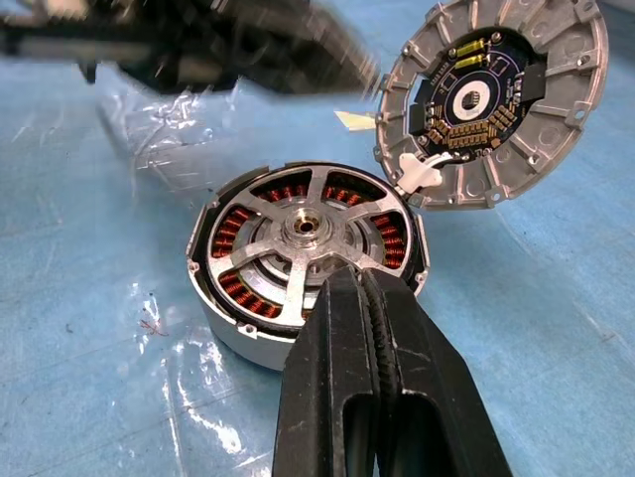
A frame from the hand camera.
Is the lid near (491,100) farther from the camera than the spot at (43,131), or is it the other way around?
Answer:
spot at (43,131)
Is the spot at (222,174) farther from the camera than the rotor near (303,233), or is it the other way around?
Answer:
spot at (222,174)
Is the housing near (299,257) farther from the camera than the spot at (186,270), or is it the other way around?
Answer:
spot at (186,270)
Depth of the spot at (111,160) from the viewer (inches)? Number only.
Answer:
9.0
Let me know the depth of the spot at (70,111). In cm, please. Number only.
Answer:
26.3
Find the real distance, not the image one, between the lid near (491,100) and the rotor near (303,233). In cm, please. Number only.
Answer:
8.4
